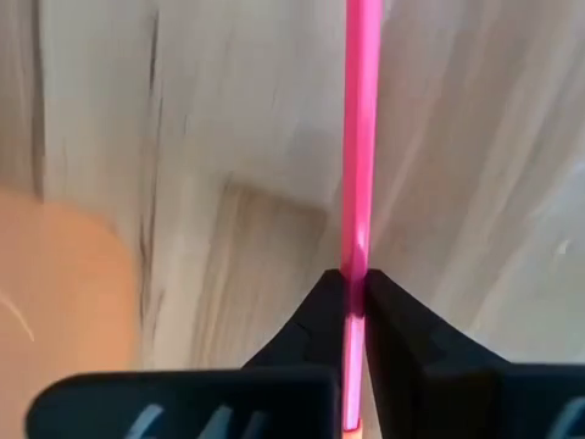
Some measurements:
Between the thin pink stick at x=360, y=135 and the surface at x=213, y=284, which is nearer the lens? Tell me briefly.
Looks like the thin pink stick at x=360, y=135.
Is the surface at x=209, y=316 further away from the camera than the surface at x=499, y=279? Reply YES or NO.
YES.
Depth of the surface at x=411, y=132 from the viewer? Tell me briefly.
About 102 millimetres from the camera.
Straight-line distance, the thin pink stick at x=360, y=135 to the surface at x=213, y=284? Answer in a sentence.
That's roughly 66 millimetres.
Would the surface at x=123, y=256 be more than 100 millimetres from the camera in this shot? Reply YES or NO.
YES.
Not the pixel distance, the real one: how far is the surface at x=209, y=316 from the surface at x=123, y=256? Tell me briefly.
Around 34 millimetres.
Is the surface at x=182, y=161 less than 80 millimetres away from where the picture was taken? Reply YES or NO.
NO.
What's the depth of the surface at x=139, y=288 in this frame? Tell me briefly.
Looks like 134 millimetres.
